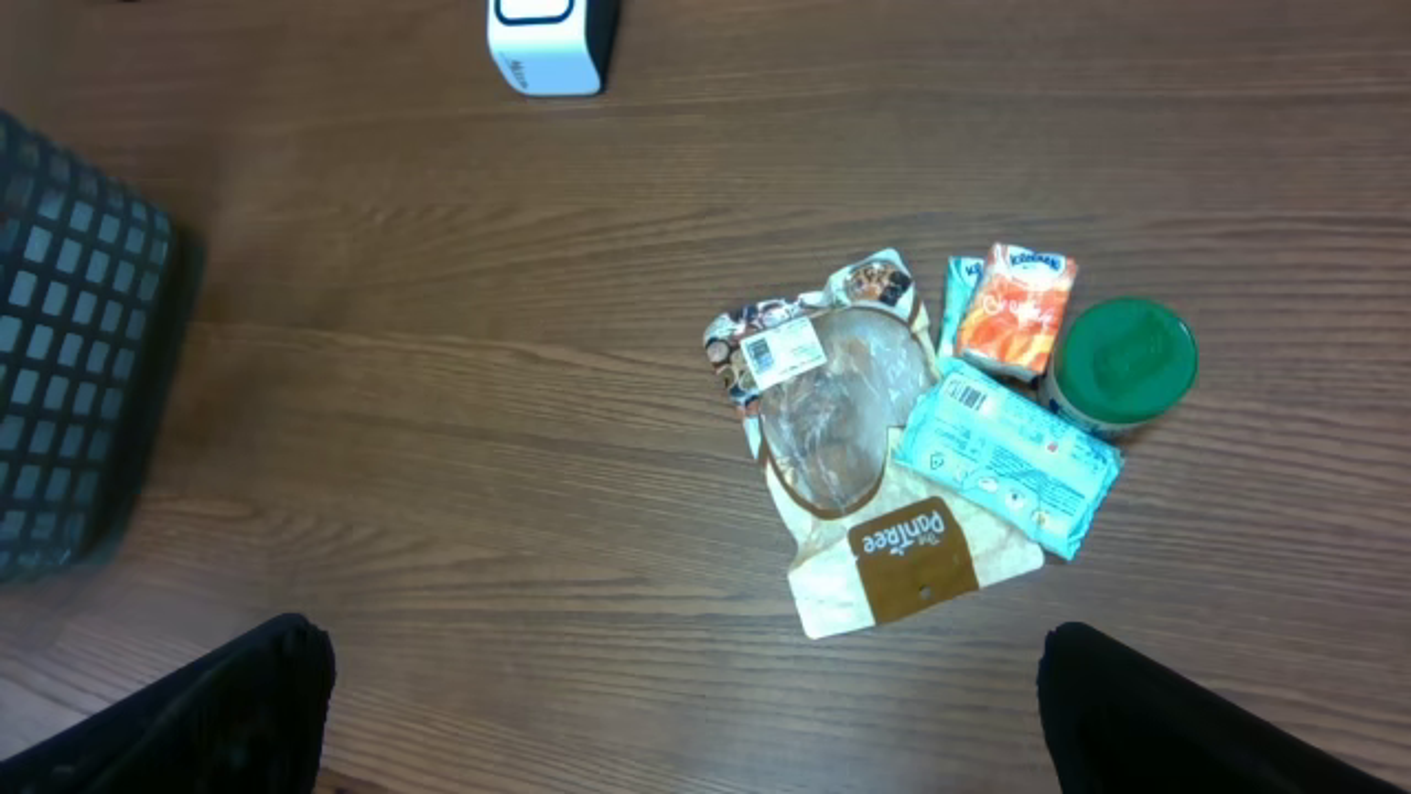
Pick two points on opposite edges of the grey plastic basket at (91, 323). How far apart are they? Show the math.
Real span ~ 32.3 cm
Edge pixels: (92, 168), (92, 545)
Apparent span = 545 - 168 = 377 px
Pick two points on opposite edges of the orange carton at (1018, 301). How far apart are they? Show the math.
Real span ~ 7.7 cm
Edge pixels: (994, 373), (1035, 252)
Apparent span = sqrt((1035 - 994)**2 + (373 - 252)**2) = 128 px
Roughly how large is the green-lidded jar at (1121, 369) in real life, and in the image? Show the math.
Real span ~ 7.6 cm
Edge pixels: (1083, 427), (1164, 306)
Apparent span = sqrt((1164 - 1083)**2 + (427 - 306)**2) = 146 px
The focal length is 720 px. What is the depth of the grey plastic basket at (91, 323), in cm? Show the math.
Distance = focal length * real span / apparent span = 720 * 32.3 / 377 = 61.7 cm
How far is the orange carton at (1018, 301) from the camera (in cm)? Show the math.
Distance = focal length * real span / apparent span = 720 * 7.7 / 128 = 43.3 cm
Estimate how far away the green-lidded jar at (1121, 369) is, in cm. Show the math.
Distance = focal length * real span / apparent span = 720 * 7.6 / 146 = 37.5 cm
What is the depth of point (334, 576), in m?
0.58
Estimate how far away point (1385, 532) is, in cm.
39.6
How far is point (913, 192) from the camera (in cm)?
51.9
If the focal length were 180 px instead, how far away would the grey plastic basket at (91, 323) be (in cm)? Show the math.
Distance = focal length * real span / apparent span = 180 * 32.3 / 377 = 15.4 cm
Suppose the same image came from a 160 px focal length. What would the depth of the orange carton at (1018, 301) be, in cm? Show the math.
Distance = focal length * real span / apparent span = 160 * 7.7 / 128 = 9.6 cm
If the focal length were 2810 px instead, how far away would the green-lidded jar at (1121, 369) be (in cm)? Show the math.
Distance = focal length * real span / apparent span = 2810 * 7.6 / 146 = 146.3 cm
